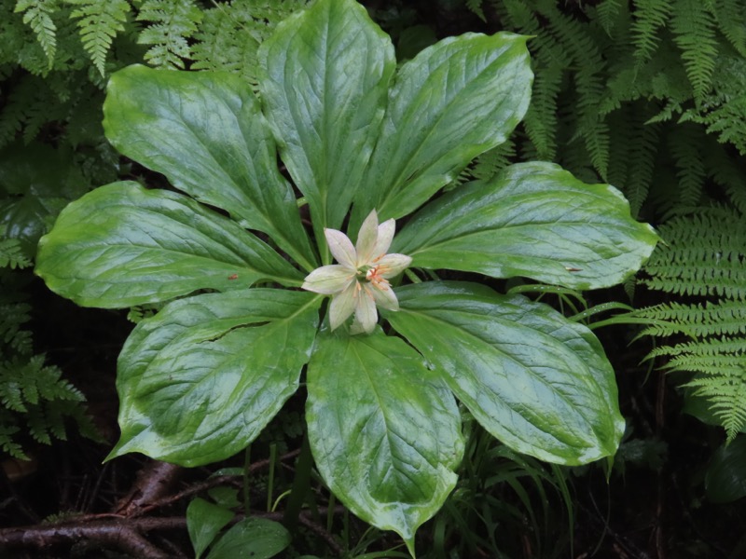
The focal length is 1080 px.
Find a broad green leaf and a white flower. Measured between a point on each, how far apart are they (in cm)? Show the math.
Broad green leaf: pixel (150, 249), depth ≈ 72.0 cm
White flower: pixel (359, 274), depth ≈ 72.9 cm
Difference across the image ≈ 14.1 cm
Depth difference = 72.9 − 72.0 = 0.9 cm
Straight-line distance = √(difference across the image² + depth difference²) = √(14.1² + 0.9²) = 14.1 cm
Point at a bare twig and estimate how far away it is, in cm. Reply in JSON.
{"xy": [148, 487], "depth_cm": 94.6}
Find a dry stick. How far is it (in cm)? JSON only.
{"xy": [205, 485], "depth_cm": 94.6}
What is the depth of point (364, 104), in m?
0.766
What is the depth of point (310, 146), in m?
0.769
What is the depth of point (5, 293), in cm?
93.0
